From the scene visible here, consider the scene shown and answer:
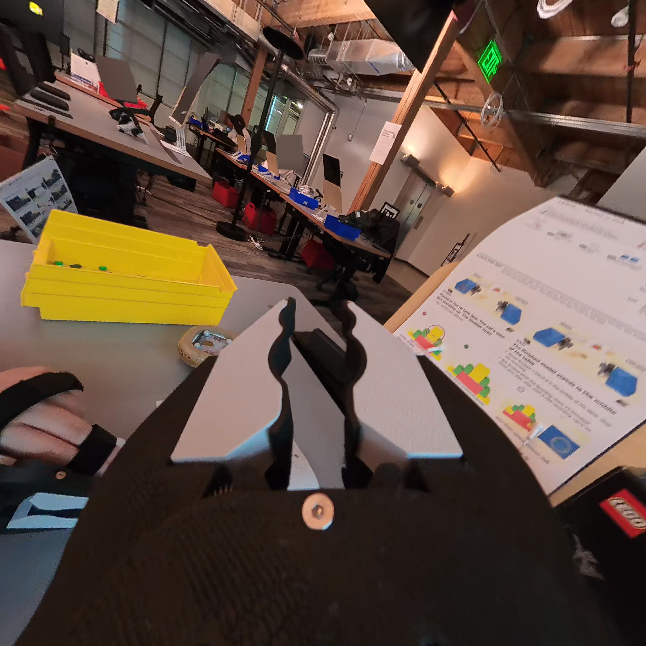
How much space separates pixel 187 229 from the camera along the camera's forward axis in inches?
113.82

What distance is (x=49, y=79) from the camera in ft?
9.596

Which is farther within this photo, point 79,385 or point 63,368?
point 63,368

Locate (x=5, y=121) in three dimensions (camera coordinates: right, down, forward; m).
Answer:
(-3.662, -2.321, 3.124)

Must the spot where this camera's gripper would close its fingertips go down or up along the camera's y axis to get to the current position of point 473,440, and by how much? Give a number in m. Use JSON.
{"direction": "down", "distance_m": 0.042}

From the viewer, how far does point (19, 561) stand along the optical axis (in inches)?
8.57

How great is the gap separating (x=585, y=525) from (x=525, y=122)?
5.879 metres

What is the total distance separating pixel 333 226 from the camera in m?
2.345

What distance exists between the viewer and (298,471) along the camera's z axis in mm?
379

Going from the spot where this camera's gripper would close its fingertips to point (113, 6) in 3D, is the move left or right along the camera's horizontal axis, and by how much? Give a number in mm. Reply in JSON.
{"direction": "left", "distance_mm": 3150}

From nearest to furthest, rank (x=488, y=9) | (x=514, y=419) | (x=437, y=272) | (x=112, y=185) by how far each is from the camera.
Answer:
(x=514, y=419)
(x=437, y=272)
(x=112, y=185)
(x=488, y=9)

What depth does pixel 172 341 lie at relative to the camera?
490 millimetres

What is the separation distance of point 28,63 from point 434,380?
5.344 meters

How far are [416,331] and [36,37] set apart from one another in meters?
5.941

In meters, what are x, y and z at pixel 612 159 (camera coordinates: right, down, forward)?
(4.739, -2.665, 4.431)

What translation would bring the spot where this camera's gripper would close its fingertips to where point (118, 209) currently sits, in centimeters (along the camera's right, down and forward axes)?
(-110.7, -60.2, 131.5)

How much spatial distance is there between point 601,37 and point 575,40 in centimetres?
23.9

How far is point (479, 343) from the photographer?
0.401 metres

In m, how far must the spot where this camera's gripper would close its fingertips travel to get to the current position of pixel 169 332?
0.452

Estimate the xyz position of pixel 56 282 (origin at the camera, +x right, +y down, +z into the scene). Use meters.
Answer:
(-0.374, -0.057, 0.381)

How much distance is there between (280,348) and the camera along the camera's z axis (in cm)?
10.0

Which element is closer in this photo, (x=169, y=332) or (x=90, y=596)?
(x=90, y=596)

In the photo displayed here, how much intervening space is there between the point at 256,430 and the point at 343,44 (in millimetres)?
6083

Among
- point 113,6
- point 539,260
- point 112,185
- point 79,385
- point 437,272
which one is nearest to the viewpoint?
point 79,385

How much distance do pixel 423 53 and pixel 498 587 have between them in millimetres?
3988

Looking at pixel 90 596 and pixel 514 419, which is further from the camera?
pixel 514 419

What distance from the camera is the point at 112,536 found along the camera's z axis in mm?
50
